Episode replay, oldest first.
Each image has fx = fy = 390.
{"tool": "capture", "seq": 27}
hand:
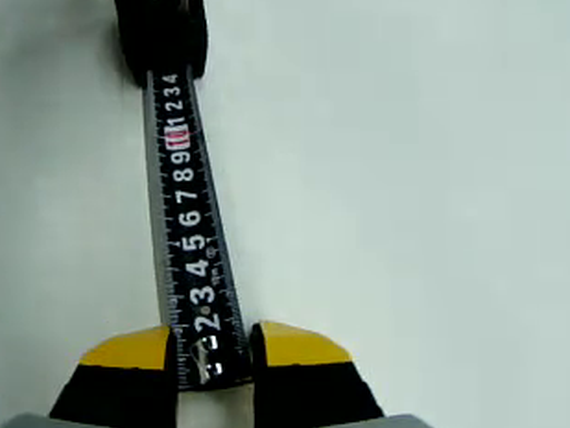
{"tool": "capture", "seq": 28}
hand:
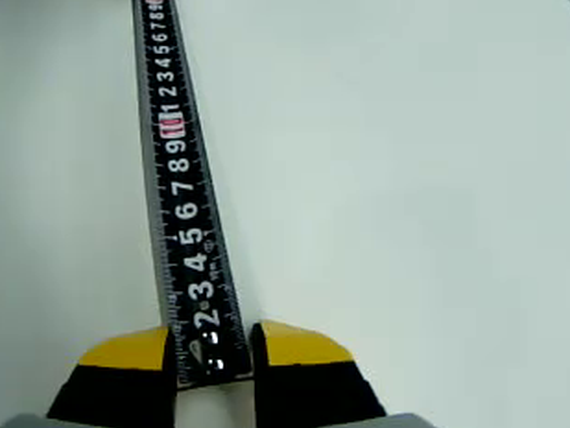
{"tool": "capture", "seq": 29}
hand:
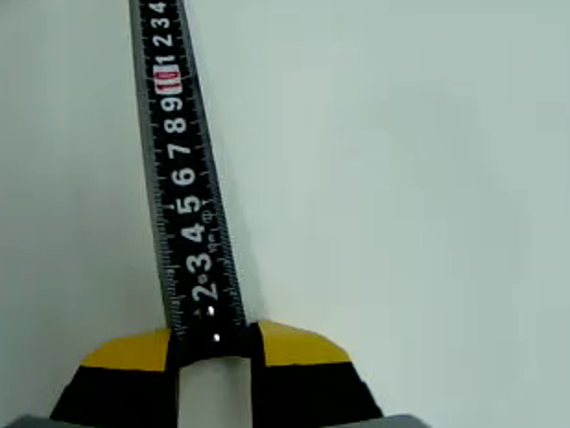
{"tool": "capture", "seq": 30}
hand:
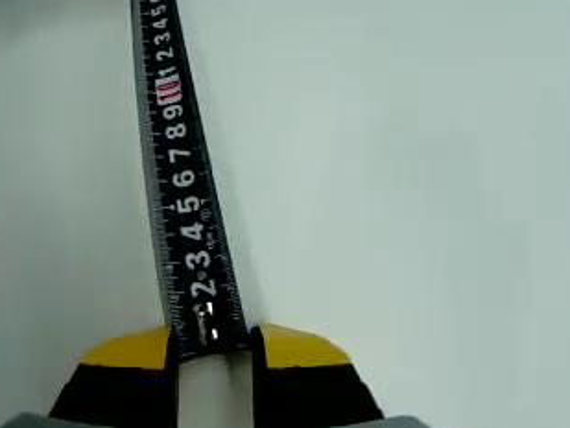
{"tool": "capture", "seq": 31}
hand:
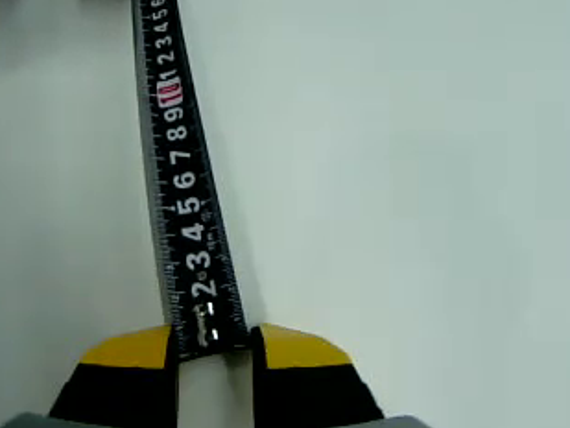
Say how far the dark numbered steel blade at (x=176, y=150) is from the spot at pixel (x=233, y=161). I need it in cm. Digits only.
2.5
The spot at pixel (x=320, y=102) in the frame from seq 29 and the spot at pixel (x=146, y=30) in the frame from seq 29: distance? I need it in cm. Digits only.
8.1
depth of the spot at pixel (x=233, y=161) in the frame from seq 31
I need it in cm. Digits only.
15.6
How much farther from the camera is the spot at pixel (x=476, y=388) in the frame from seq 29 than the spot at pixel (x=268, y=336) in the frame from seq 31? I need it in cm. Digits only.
3.5
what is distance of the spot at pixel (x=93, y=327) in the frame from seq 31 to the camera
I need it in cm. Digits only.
13.0
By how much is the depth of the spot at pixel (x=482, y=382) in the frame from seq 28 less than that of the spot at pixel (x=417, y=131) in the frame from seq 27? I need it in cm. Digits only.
5.4
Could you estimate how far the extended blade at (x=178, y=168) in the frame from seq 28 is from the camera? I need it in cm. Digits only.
14.8
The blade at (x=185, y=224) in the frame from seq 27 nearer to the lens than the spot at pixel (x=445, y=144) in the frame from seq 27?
yes
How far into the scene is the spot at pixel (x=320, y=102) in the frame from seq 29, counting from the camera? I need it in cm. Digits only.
15.6
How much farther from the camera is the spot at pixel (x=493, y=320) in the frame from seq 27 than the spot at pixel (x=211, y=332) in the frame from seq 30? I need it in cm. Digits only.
2.4
